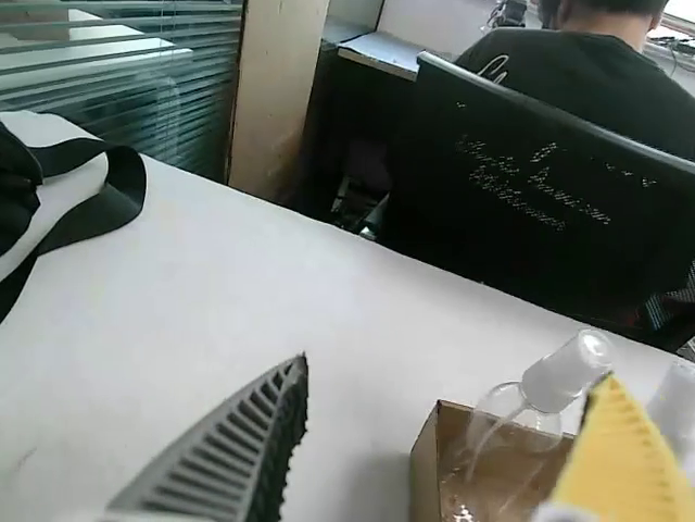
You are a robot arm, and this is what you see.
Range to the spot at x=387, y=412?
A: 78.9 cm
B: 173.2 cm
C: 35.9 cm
C

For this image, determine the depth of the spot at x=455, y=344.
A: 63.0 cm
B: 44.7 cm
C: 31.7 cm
B

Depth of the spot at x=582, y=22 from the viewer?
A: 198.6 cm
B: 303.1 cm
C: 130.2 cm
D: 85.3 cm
D

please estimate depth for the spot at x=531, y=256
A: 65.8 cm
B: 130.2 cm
A

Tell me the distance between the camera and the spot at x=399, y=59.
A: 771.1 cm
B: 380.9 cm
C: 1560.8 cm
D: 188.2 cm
D

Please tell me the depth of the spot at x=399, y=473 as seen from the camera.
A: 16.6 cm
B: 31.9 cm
B

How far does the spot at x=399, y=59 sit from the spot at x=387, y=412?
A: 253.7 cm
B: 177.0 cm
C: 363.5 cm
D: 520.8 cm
B

